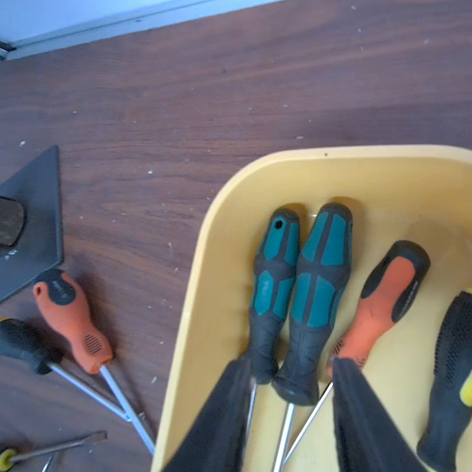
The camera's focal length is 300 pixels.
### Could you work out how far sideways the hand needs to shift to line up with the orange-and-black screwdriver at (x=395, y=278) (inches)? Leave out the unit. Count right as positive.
+2.2

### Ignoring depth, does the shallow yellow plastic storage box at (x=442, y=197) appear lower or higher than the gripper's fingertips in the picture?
higher

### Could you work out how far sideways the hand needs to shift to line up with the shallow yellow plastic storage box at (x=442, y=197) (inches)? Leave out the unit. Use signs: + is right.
+3.2

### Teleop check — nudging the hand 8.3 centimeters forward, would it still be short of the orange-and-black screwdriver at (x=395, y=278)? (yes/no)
no

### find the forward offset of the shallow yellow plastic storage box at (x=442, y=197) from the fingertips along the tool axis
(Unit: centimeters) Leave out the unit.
8.5

